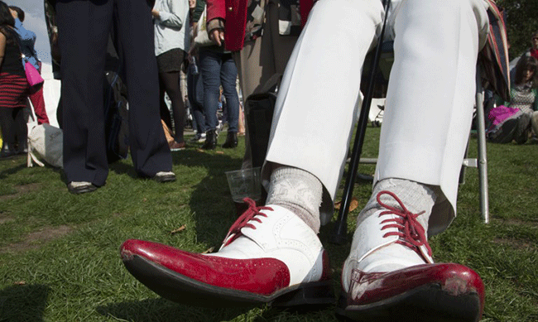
Operator: What's the distance to the red and white shoe at <241, 264> from the camera position?
(1) 121.1 centimeters
(2) 271.7 centimeters
(3) 181.4 centimeters
(4) 80.9 centimeters
Robot: (4)
Operator: What's the distance to the shoelace at <404, 224> from the camera position?
(1) 84.9 centimeters
(2) 126.4 centimeters
Robot: (1)
Operator: What's the distance to the grey sock at <406, 195> from the camera position?
(1) 275.0 centimeters
(2) 156.9 centimeters
(3) 51.1 centimeters
(4) 89.5 centimeters
Robot: (4)
Operator: How distant is the red and white shoe at <241, 264> from the shoelace at <404, 224>?
(1) 24.5 centimeters
(2) 13.1 centimeters
(3) 7.0 centimeters
(4) 45.9 centimeters
Robot: (1)
Operator: Tell me the actual length of the red and white shoe at <241, 264>.
(1) 46.5 centimeters
(2) 28.4 centimeters
Robot: (2)
